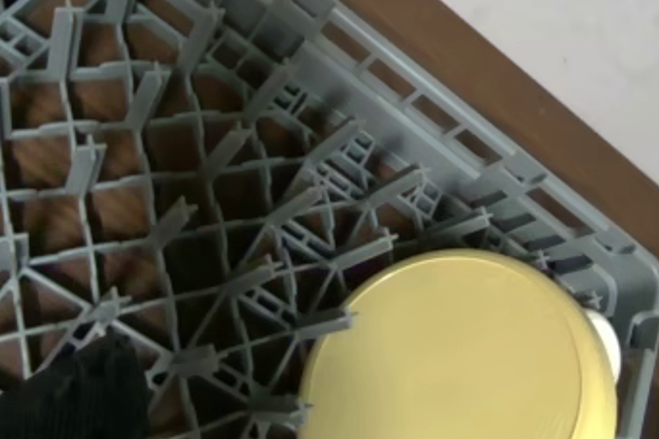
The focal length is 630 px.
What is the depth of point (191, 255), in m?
0.39
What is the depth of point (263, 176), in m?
0.43
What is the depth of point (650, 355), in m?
0.44
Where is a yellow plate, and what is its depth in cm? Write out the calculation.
Position in the image: (457, 391)
Edges: (307, 368), (609, 368)
Size in the image = 609 - 307 = 302 px
Actual size ≈ 17.1 cm
Distance from the camera = focal length * actual size / size in the image = 630 * 17.1 / 302 = 35.7 cm
